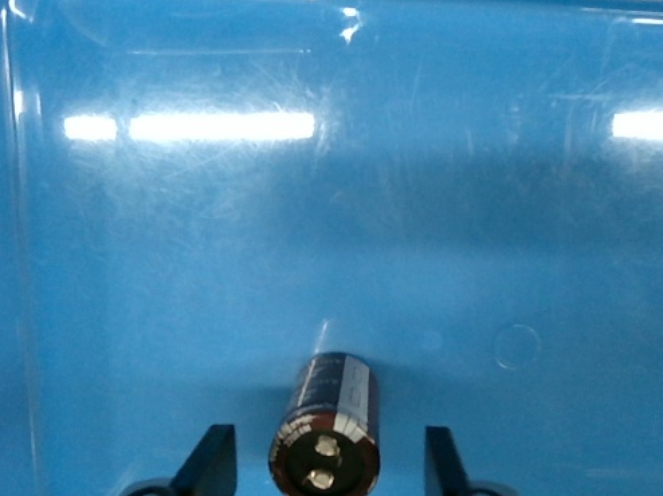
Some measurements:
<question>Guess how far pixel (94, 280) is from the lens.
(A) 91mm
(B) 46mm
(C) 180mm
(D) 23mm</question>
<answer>(C) 180mm</answer>
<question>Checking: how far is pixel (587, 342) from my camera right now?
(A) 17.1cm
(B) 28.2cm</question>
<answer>(A) 17.1cm</answer>
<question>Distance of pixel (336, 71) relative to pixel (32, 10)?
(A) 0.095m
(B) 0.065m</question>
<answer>(A) 0.095m</answer>
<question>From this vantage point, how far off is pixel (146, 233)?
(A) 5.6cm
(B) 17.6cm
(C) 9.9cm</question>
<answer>(B) 17.6cm</answer>
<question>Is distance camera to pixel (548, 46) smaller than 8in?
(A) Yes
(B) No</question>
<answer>(A) Yes</answer>
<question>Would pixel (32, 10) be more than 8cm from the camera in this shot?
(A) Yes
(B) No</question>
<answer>(A) Yes</answer>
